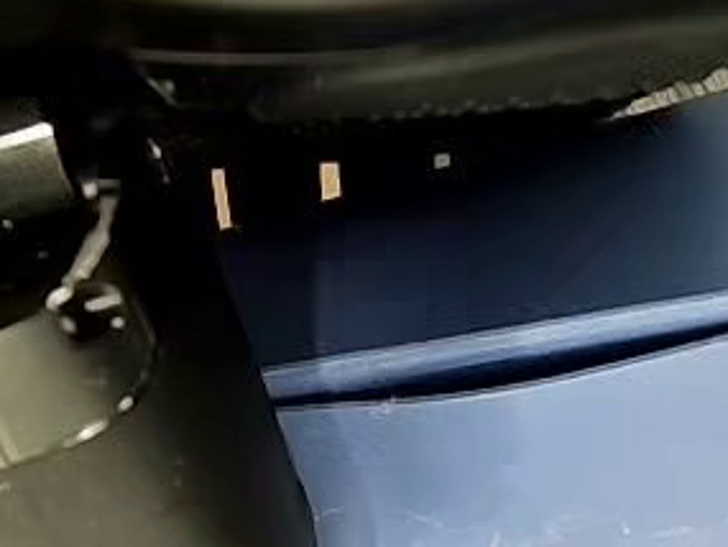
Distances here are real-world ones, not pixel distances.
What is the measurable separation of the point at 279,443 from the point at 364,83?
0.04 metres

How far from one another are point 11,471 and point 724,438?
0.09m

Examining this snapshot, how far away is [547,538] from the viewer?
0.379 ft

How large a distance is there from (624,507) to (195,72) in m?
0.09

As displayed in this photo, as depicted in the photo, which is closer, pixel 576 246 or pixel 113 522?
pixel 113 522

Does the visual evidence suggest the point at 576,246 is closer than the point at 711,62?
No

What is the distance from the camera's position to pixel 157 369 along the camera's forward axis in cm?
6.0

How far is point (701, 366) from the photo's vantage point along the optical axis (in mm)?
95

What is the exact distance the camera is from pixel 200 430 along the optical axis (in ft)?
0.21

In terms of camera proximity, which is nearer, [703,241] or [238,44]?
[238,44]

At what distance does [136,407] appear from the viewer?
59 millimetres

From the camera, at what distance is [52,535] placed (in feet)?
0.20

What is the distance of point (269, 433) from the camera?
0.07 meters

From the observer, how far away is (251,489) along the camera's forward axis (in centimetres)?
6.9

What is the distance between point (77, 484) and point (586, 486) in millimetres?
75

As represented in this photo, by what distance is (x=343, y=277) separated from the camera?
0.10 metres

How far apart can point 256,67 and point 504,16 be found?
0.057 feet

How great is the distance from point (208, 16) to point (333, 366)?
0.162 feet

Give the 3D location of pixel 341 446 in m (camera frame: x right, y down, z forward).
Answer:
(-0.003, 0.022, 0.098)

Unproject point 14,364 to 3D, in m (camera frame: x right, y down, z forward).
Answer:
(-0.025, 0.006, 0.054)

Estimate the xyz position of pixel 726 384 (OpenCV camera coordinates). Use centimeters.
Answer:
(4.4, 1.4, 9.8)
